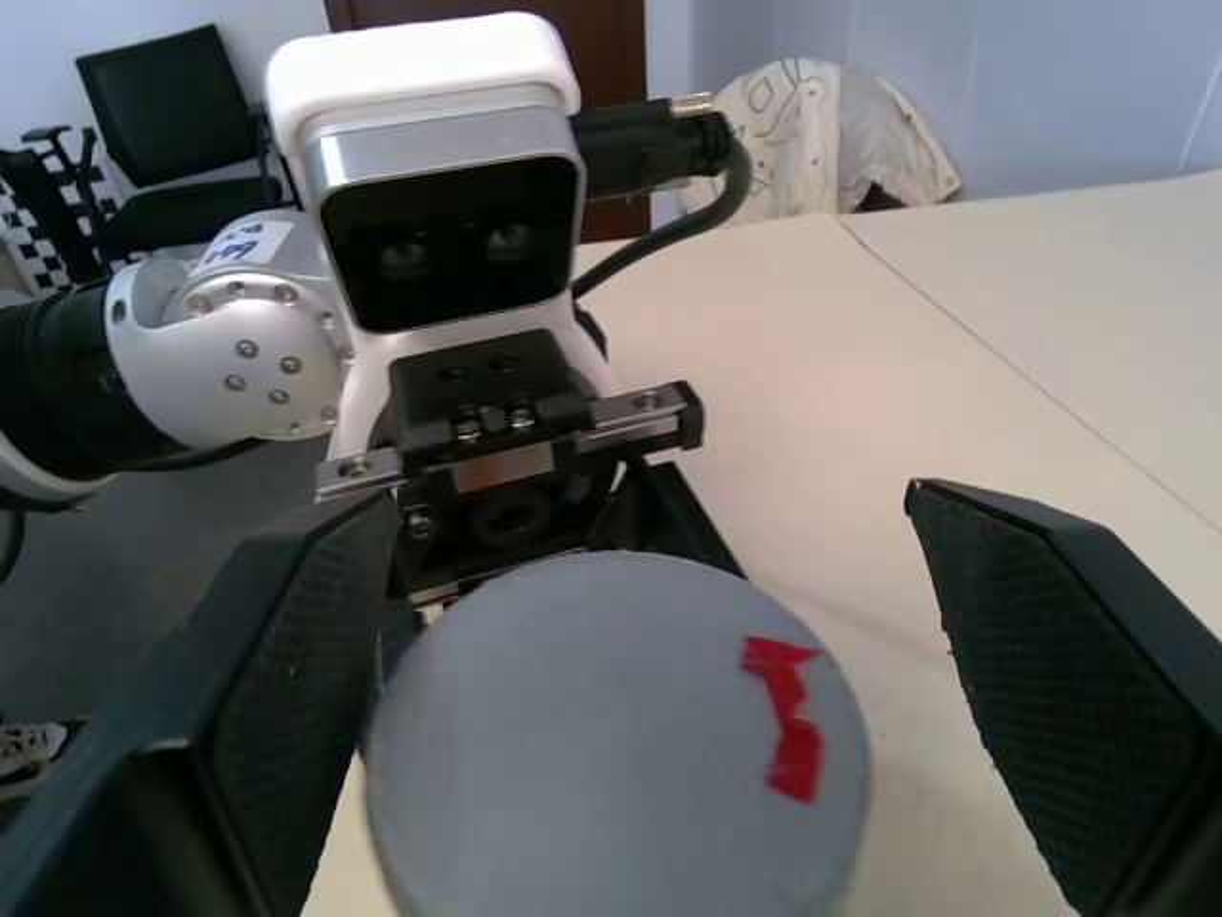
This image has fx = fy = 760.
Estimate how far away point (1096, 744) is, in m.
0.07
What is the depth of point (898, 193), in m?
1.08
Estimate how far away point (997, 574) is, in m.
0.08
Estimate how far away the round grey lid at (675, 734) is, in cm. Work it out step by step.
Physical span: about 4.9 cm
Endpoints: (371, 734), (863, 734)
Span in pixels = 863 - 371 = 492 px
Distance from the camera = focal length * physical span / span in pixels = 760 * 4.9 / 492 = 7.6 cm
